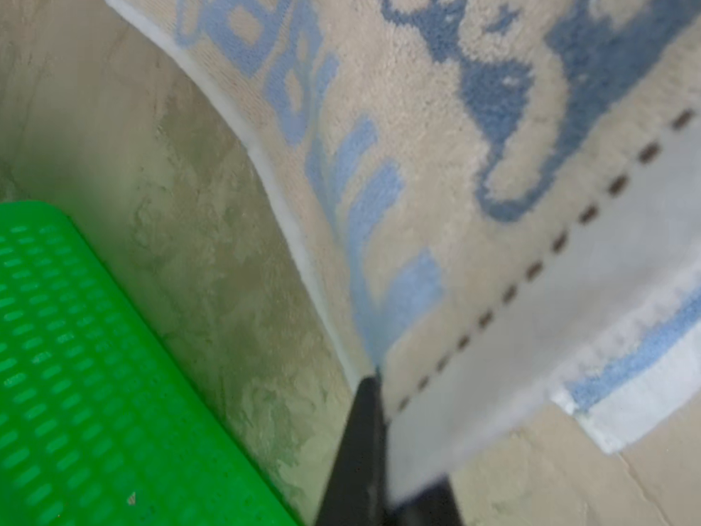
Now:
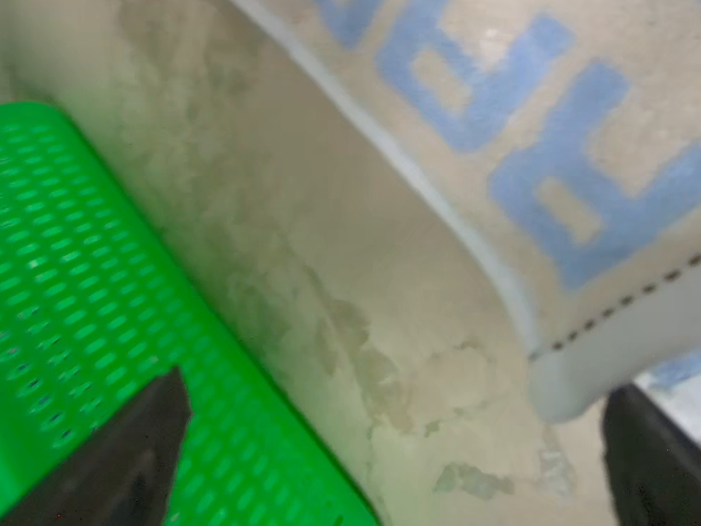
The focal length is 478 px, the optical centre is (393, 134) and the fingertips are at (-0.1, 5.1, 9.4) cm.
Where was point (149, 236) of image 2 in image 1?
[157, 343]
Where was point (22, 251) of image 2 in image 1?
[33, 358]
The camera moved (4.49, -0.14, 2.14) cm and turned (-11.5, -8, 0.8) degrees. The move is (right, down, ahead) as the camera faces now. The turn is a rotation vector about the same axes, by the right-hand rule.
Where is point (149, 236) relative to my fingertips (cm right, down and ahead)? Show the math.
Same point in image 1: (157, 343)
Lens distortion: small
Corrected for the turn = (157, 343) rotated by (11.5, 8, -0.8) degrees = (249, 231)
Shift in x = 249 − 149 = 100 px
Pixels from centre = 249 − 393 = -144 px
Depth = (focal length × move right − pixels from centre × move ahead) / shift = (478 × 4.49 − (-144) × 2.14) / 100 = (2146.22 − (-308.16)) / 100 = 2454.38 / 100 = 24.5 cm
Right of the camera ≈ -12.5 cm
Down from the camera ≈ 4.9 cm
From the fingertips = (right, down, depth) − fingertips = (-12.5, 4.9, 24.5) − (-0.1, 5.1, 9.4) = (-12.4, -0.2, 15.1) cm
Between the fingers? no
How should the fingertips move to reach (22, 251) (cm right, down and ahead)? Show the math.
Same point in image 1: (33, 358)
Lens distortion: small
Corrected for the turn = (33, 358) rotated by (11.5, 8, -0.8) degrees = (149, 240)
Shift in x = 149 − 22 = 127 px
Pixels from centre = 149 − 393 = -244 px
Depth = (focal length × move right − pixels from centre × move ahead) / shift = (478 × 4.49 − (-244) × 2.14) / 127 = (2146.22 − (-522.16)) / 127 = 2668.38 / 127 = 21.0 cm
Right of the camera ≈ -16.3 cm
Down from the camera ≈ 4.9 cm
From the fingertips = (right, down, depth) − fingertips = (-16.3, 4.9, 21.0) − (-0.1, 5.1, 9.4) = (-16.2, -0.2, 11.6) cm
Between the fingers? no
